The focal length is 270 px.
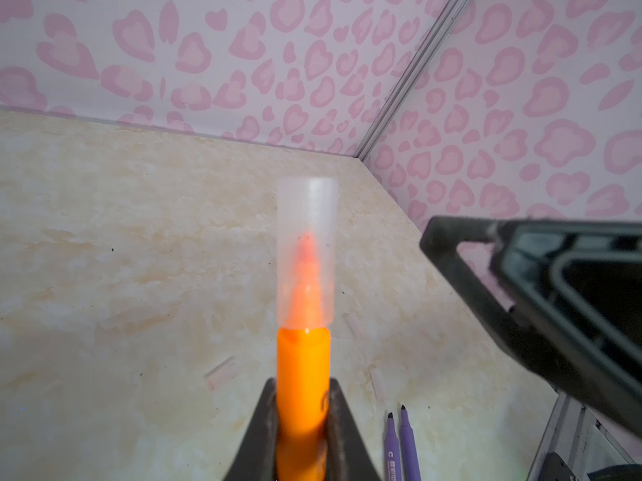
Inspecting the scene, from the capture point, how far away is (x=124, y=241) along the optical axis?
12.37 inches

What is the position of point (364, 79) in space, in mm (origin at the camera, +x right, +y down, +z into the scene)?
(109, -389, 709)

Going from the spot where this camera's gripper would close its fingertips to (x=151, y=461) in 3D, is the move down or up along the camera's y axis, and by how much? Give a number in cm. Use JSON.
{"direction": "down", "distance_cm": 11.9}

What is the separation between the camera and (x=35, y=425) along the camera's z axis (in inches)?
7.42

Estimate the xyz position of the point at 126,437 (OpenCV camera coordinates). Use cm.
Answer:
(-16.2, 15.4, 21.2)

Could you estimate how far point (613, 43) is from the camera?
1.735ft

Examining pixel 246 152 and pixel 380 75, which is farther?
pixel 380 75

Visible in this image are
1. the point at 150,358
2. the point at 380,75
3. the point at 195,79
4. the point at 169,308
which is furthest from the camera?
the point at 380,75

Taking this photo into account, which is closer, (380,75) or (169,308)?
(169,308)

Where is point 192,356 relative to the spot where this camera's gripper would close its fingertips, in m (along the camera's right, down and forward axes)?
(-0.128, 0.064, 0.181)

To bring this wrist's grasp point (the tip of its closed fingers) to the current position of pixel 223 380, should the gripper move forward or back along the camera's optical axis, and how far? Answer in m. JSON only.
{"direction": "forward", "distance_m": 0.183}

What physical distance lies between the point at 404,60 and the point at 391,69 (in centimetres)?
4.3

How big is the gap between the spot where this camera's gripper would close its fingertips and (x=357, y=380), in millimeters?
297

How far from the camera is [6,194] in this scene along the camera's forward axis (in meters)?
0.276

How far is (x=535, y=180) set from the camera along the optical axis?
0.621 m

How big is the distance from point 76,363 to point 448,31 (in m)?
0.935

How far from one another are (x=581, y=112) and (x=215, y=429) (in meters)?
0.789

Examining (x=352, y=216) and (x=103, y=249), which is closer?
(x=103, y=249)

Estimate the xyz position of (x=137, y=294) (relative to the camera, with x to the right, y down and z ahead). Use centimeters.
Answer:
(-20.4, 5.6, 28.4)

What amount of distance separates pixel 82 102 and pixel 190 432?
19.63 inches

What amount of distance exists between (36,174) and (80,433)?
29.6 centimetres

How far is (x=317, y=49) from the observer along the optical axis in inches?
22.82

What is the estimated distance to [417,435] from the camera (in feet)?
1.162

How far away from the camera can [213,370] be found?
0.277m

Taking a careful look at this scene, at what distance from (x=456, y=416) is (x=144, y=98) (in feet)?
2.300

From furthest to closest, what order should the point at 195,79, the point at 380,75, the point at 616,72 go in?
the point at 380,75, the point at 616,72, the point at 195,79

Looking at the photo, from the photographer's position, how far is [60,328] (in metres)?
0.231
